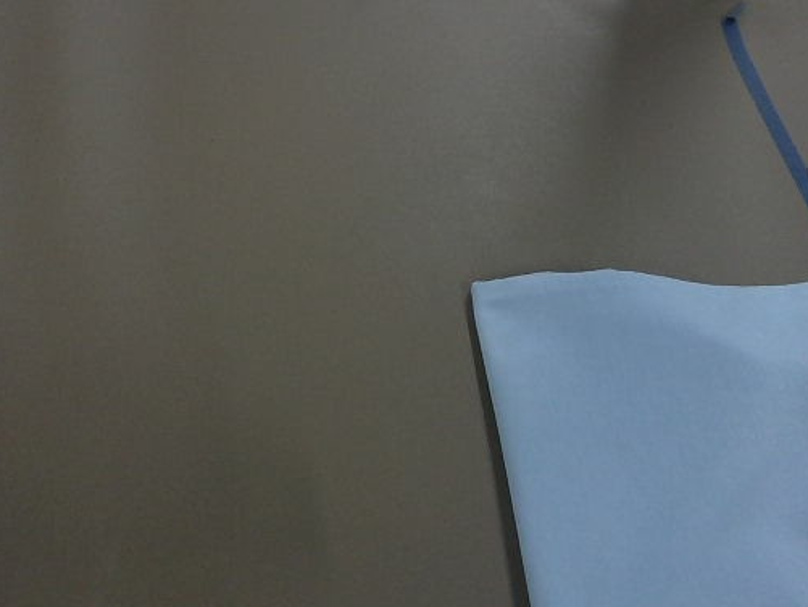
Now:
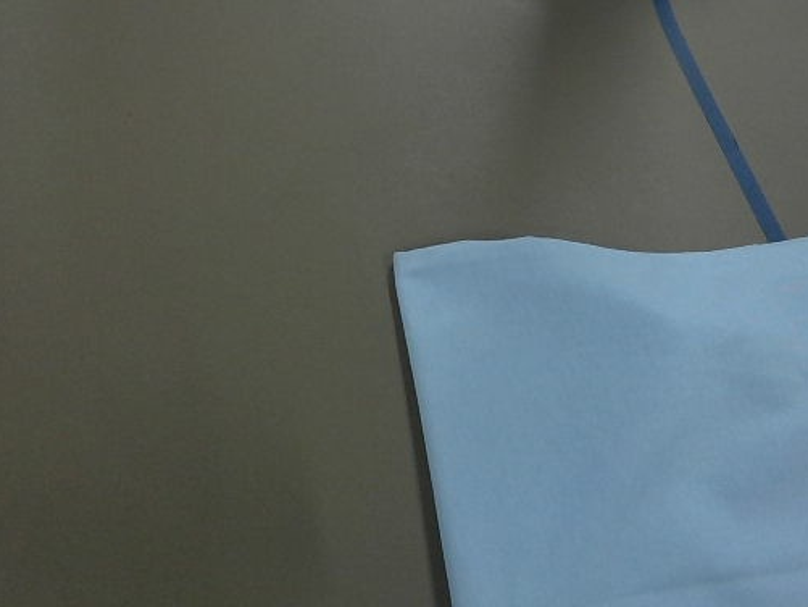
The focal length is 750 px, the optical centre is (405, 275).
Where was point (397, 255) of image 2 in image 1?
[475, 285]
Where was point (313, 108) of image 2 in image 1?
[390, 136]
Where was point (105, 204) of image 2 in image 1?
[191, 229]
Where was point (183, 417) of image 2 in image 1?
[269, 443]
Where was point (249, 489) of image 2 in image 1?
[335, 517]
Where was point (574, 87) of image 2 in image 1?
[647, 117]
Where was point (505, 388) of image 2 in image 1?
[585, 420]
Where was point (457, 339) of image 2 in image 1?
[536, 370]
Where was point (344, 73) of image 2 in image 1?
[419, 101]
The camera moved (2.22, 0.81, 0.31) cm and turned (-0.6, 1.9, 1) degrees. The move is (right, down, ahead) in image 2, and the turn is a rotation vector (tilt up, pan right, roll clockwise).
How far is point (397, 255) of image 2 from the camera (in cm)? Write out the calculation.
Same point in image 1: (475, 285)
Lens distortion: small
Without the rotation = (475, 285) rotated by (0.6, -1.9, -1) degrees = (450, 276)
Parallax in x = 450 - 397 = 53 px
Pixels from centre = 450 - 405 = 45 px
Depth = (focal length * move right - pixels from centre * move ahead) / parallax = (750 * 2.22 - 45 * 0.31) / 53 = (1665 - 13.95) / 53 = 1651.05 / 53 = 31.2 cm
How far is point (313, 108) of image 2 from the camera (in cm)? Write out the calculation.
Same point in image 1: (390, 136)
Lens distortion: small
Without the rotation = (390, 136) rotated by (0.6, -1.9, -1) degrees = (363, 128)
Parallax in x = 363 - 313 = 50 px
Pixels from centre = 363 - 405 = -42 px
Depth = (focal length * move right - pixels from centre * move ahead) / parallax = (750 * 2.22 - (-42) * 0.31) / 50 = (1665 - (-13.02)) / 50 = 1678.02 / 50 = 33.6 cm
